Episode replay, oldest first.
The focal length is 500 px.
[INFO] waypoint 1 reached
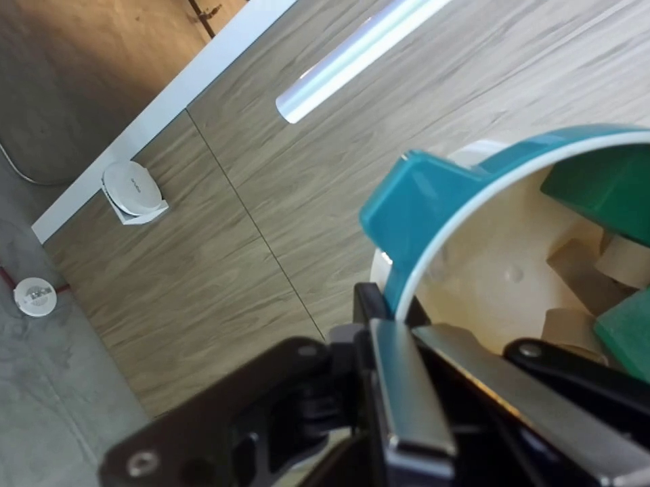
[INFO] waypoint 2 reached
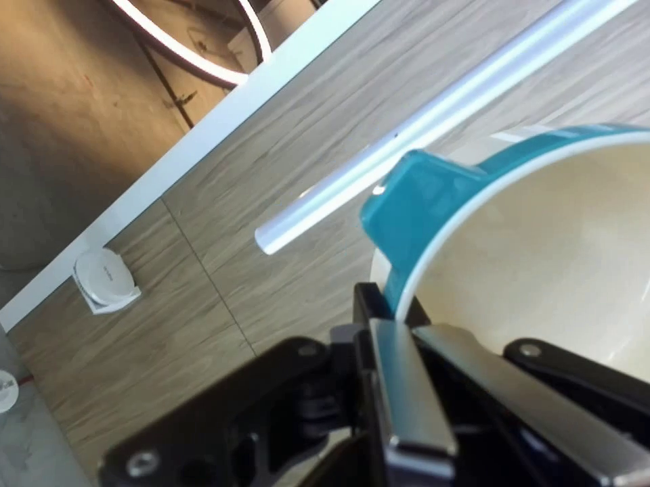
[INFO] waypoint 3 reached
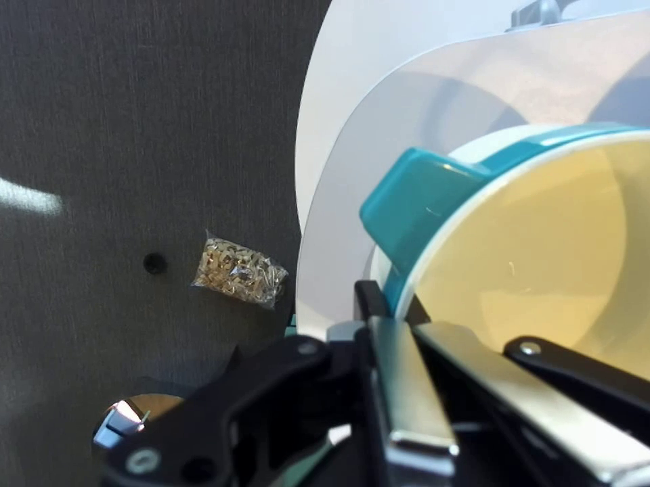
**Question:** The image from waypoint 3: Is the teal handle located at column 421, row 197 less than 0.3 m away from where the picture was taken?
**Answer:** yes

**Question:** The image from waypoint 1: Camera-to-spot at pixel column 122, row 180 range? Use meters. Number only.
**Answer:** 1.82

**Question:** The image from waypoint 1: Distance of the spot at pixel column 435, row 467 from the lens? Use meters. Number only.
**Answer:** 0.07

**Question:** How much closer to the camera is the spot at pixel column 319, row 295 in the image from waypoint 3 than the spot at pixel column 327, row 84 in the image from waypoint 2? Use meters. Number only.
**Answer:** 1.29

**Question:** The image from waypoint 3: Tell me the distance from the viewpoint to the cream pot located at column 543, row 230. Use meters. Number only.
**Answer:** 0.19

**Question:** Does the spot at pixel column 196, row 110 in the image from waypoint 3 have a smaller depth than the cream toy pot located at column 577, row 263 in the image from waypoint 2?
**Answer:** no

